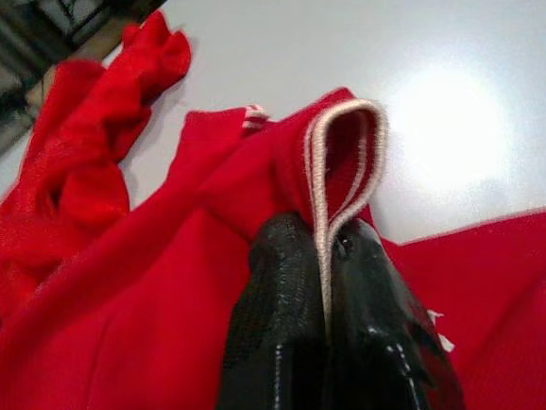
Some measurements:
(1) Which lies at a shorter distance from the camera: the point at (x=247, y=121) or the point at (x=348, y=114)? Tell me briefly.
Solution: The point at (x=348, y=114) is closer to the camera.
(2) Which lies at a shorter distance from the camera: the point at (x=388, y=259) or the point at (x=469, y=90)? Tell me briefly.
Solution: The point at (x=388, y=259) is closer to the camera.
(3) Which lies at a shorter distance from the camera: the point at (x=101, y=108) or the point at (x=331, y=210)? Tell me briefly.
Solution: The point at (x=331, y=210) is closer to the camera.
(4) What's the range from the camera to the point at (x=19, y=284) in millimetres? Tell me briefly.
Solution: Roughly 198mm.
